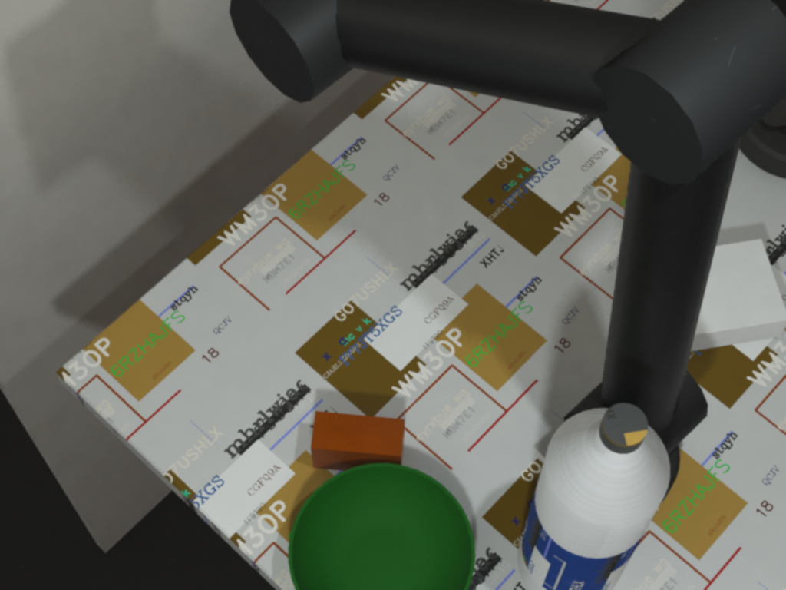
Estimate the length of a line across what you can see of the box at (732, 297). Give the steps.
Real span ≈ 9.3 cm
Endpoints: (724, 244), (740, 342)
Apparent span = √((740 − 724)² + (342 − 244)²) = 99 px
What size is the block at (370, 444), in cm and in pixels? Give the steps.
Real span ≈ 7.9 cm
Endpoints: (311, 439), (403, 447)
Apparent span = √((403 − 311)² + (447 − 439)²) = 92 px
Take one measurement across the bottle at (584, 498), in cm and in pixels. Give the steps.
Real span ≈ 8.6 cm
Endpoints: (537, 484), (651, 518)
Apparent span = √((651 − 537)² + (518 − 484)²) = 119 px
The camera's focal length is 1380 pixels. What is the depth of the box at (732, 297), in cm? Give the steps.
Distance from the camera = focal length × real span / apparent span = 1380 × 9.3 / 99 = 129.6 cm
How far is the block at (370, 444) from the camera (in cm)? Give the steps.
Distance from the camera = focal length × real span / apparent span = 1380 × 7.9 / 92 = 118.5 cm
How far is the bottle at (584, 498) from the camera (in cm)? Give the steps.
Distance from the camera = focal length × real span / apparent span = 1380 × 8.6 / 119 = 99.7 cm
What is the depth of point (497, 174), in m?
1.360
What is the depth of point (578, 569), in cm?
105.4
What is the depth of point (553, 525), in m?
1.007
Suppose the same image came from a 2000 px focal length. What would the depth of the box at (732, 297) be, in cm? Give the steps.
Distance from the camera = focal length × real span / apparent span = 2000 × 9.3 / 99 = 187.9 cm
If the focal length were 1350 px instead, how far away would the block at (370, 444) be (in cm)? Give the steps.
Distance from the camera = focal length × real span / apparent span = 1350 × 7.9 / 92 = 115.9 cm
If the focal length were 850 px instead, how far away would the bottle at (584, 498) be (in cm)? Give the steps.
Distance from the camera = focal length × real span / apparent span = 850 × 8.6 / 119 = 61.4 cm
